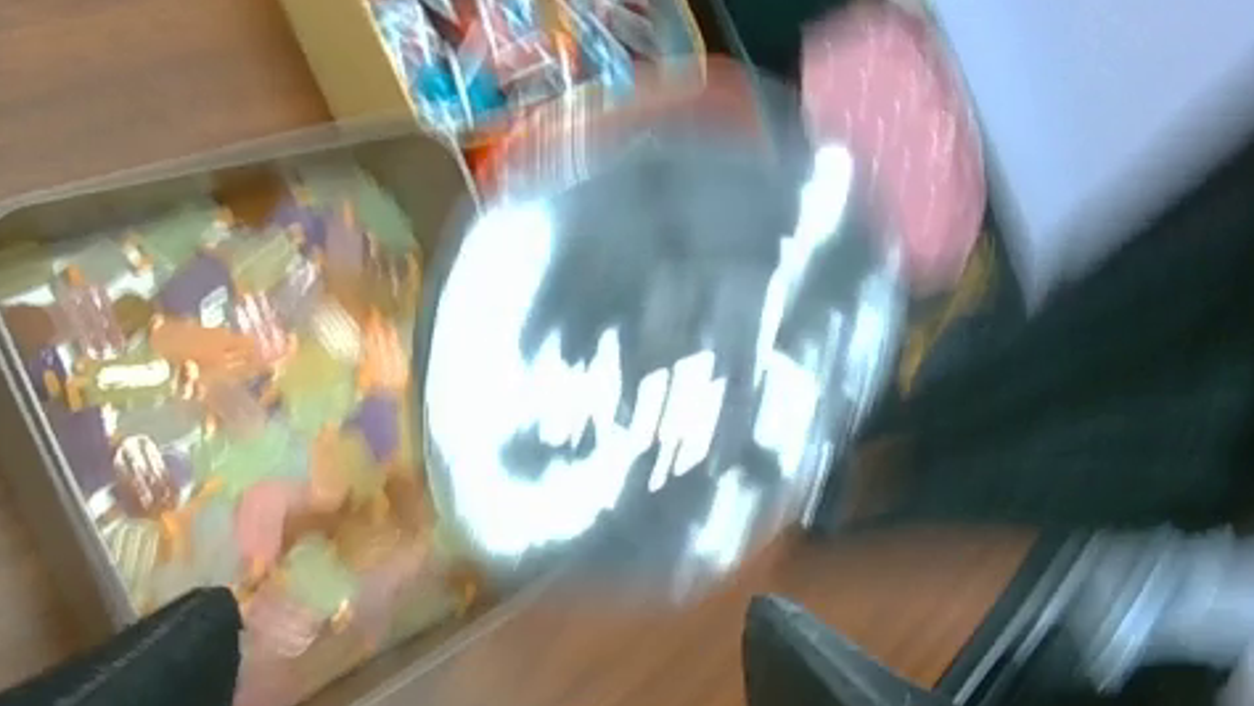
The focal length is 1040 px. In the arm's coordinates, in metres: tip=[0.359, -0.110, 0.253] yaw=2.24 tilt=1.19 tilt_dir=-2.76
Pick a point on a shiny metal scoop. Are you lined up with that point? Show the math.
Shiny metal scoop: pixel (668, 302)
Where the gripper would land if lowered straight down: (89, 671)
Gap right in the picture ≈ 0.030 m
Gap up in the picture ≈ 0.052 m
Picture right, in the arm's axes = (cos(yaw), sin(yaw)) = (cos(2.24), sin(2.24)) = (-0.620, 0.784)
Picture up, in the arm's axes = (-sin(yaw), cos(yaw)) = (-0.784, -0.620)
Move = gap right × picture right + gap up × picture up = 0.030 × (-0.620, 0.784) + 0.052 × (-0.784, -0.620) = (-0.059, -0.009) m
New position = tip + move = (0.359, -0.110) + (-0.059, -0.009) = (0.300, -0.119) m
Length of the move = √((-0.059)² + (-0.009)²) = 0.060 m
Lined up (within 0.02 m)? 0.060 ≥ 0.02, so no
